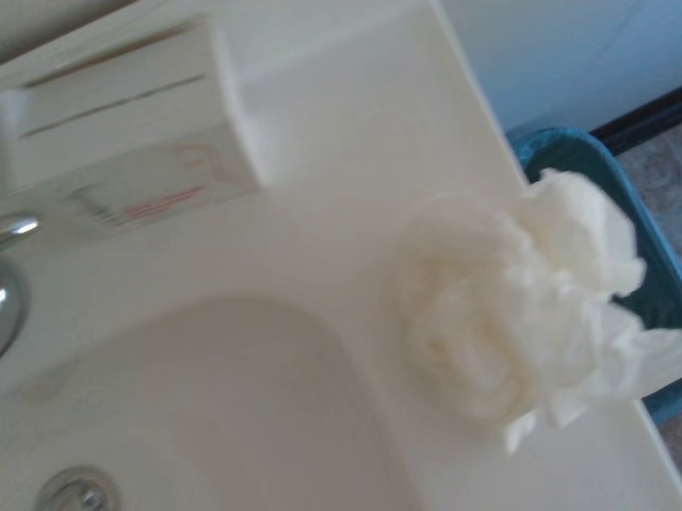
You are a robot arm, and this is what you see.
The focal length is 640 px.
Tell me the distance between the spot at pixel column 195, row 399 and the spot at pixel column 111, row 264. Measure in millimetres. Digits only.
99

What distance is the spot at pixel column 602, row 111 from the camera at? Measure in millimetres. Digits only.
976

Need the farther of the spot at pixel column 111, row 264 and the spot at pixel column 665, row 270 from the camera.
spot at pixel column 665, row 270

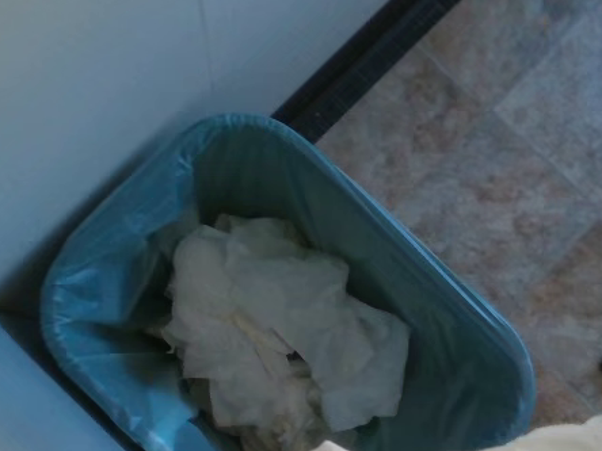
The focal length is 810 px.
Tell me the distance between the trash bin at column 107, row 276 and the paper wad at column 275, row 343. Measure in millimetres. Digits only.
214

What distance is the paper wad at column 275, row 343 from the camera at? Measure in millimetres. Digits only.
830

Need the farther of the spot at pixel column 178, row 133 and the spot at pixel column 587, row 402 from the camera.
spot at pixel column 587, row 402

